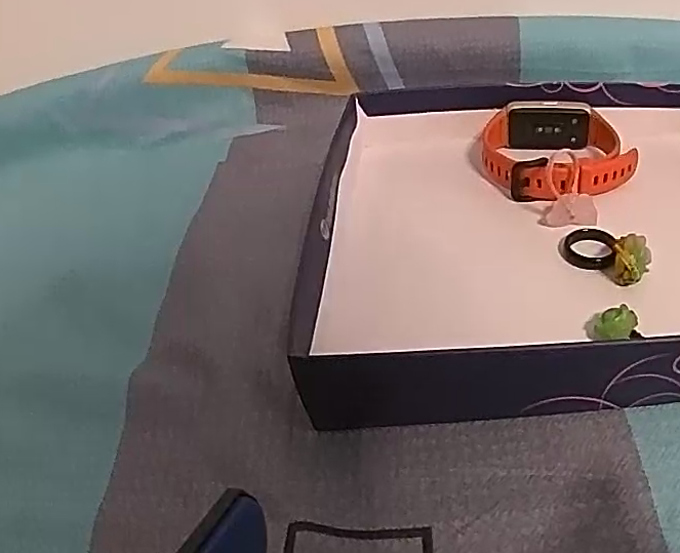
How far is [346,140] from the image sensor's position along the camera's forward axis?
29.4cm

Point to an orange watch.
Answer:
(558, 151)

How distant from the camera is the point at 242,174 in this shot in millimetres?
326

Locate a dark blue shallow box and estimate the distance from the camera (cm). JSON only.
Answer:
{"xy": [676, 377], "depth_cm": 16.3}

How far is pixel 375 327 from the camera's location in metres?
0.220

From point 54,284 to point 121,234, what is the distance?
4.4 centimetres

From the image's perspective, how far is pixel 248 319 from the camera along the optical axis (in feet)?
0.776

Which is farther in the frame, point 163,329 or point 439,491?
point 163,329

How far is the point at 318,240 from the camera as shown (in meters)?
0.225

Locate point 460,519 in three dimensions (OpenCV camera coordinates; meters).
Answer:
(0.030, 0.066, 0.159)

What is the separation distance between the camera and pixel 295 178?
0.315 metres

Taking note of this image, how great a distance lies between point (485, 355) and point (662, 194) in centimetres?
15.3

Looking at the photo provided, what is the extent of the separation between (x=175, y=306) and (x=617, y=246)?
174mm

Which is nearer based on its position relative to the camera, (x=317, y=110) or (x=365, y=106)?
(x=365, y=106)

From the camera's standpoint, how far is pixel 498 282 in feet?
0.749

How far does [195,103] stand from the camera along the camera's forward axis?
1.312ft

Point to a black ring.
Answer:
[589, 248]

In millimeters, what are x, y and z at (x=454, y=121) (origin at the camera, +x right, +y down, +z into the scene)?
(56, -80, 313)

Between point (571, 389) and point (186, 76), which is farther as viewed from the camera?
point (186, 76)
